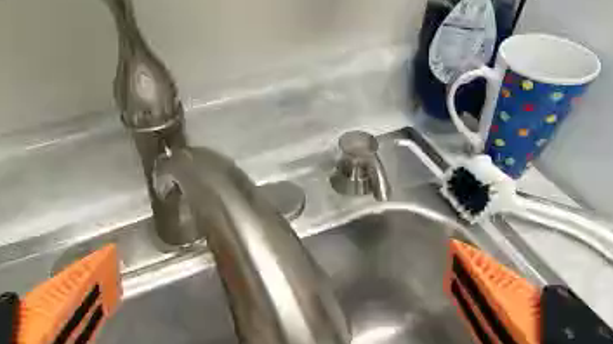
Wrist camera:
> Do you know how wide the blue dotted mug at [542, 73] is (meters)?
roughly 0.085 m
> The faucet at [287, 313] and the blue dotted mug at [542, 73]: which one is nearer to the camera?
the faucet
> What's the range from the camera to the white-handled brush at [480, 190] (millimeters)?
roughly 413 mm
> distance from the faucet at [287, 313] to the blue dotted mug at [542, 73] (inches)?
roughly 14.5 in
